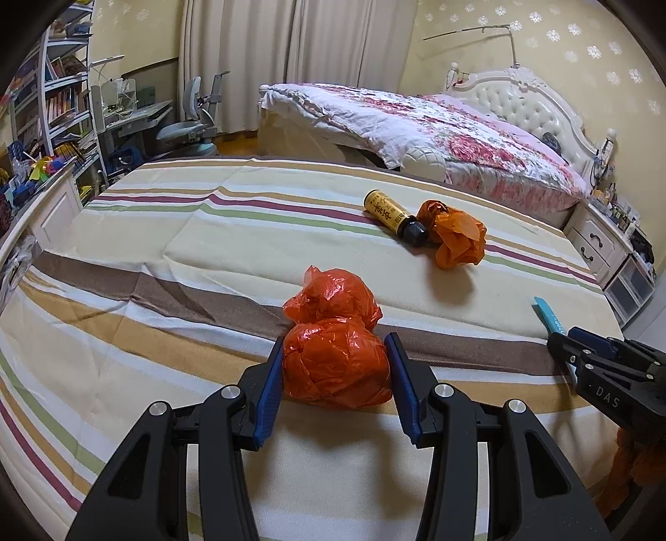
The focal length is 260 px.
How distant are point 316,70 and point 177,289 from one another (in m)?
2.804

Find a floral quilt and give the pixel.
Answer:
(437, 125)

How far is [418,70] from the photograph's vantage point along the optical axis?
225.4 cm

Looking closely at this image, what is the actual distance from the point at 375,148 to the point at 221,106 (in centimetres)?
232.2

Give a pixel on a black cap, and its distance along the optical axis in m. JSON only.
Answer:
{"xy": [416, 234], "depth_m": 0.208}

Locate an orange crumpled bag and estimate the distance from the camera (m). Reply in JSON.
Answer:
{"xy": [456, 235], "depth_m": 0.178}

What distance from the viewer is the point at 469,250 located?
0.583 feet

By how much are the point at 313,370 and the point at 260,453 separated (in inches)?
2.12

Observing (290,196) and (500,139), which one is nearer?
(290,196)

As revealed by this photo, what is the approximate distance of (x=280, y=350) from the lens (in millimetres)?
105

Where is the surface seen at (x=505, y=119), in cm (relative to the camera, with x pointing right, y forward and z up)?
(152.0, 158.5, 144.6)

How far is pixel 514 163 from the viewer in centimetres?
65.5

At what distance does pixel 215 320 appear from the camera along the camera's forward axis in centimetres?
14.4

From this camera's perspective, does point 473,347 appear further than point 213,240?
No

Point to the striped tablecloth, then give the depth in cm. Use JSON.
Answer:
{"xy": [208, 250], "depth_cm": 18.6}

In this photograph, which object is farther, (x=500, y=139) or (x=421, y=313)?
(x=500, y=139)

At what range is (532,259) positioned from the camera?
0.237 metres

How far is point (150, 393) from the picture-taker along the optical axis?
0.342ft

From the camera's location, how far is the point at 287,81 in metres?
1.921

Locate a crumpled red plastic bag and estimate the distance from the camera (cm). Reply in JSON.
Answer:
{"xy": [335, 333], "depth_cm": 10.5}

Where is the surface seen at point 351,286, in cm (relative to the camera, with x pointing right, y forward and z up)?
(0.7, 12.8, -0.3)

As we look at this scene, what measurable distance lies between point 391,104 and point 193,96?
144.9cm
